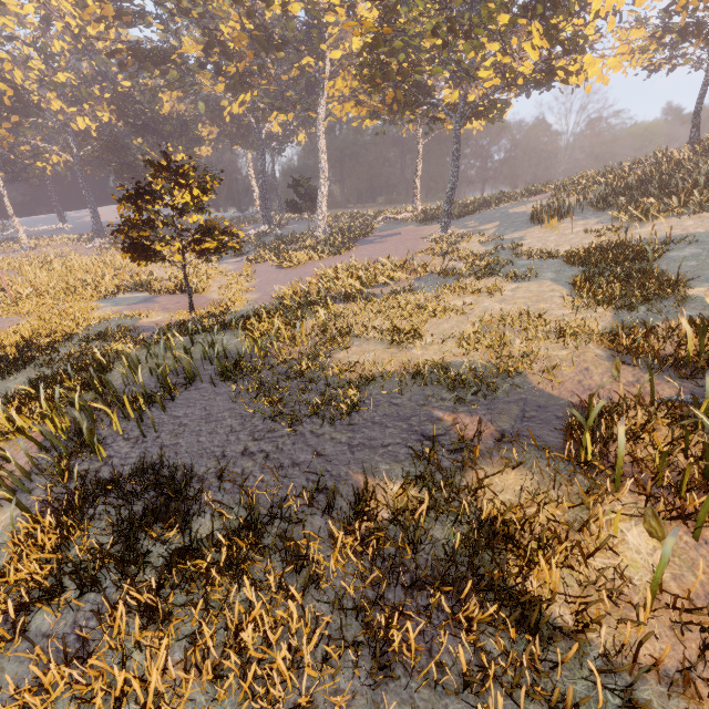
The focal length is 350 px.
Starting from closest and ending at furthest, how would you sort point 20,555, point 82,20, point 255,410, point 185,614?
point 185,614
point 20,555
point 255,410
point 82,20

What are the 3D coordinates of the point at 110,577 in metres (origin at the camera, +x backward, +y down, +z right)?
(-4.86, 3.06, -3.35)

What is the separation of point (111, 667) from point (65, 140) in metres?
85.0

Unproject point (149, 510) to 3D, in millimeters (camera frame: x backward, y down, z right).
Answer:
(-5535, 2430, -3209)

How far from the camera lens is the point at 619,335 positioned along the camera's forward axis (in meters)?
7.92

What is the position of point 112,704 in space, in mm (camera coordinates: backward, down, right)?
(-3338, 3291, -2279)

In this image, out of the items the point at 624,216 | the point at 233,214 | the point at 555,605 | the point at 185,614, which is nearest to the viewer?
the point at 555,605

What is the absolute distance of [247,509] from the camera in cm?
558

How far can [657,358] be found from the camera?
270 inches

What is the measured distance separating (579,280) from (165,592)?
1277 cm

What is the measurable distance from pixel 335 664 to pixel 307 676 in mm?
283

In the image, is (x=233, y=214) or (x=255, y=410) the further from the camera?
(x=233, y=214)

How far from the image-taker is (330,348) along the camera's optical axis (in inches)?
434

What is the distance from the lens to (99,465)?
24.0ft

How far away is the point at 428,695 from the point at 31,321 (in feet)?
75.9

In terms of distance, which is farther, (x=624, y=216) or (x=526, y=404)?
(x=624, y=216)

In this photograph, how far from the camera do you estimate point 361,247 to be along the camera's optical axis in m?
28.7

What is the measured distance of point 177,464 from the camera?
273 inches

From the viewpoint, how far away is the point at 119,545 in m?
5.11

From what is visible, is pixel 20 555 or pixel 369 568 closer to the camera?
pixel 369 568

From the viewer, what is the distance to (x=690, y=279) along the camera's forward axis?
9.52m

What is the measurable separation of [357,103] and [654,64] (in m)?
22.1

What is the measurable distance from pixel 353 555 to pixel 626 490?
3537 millimetres
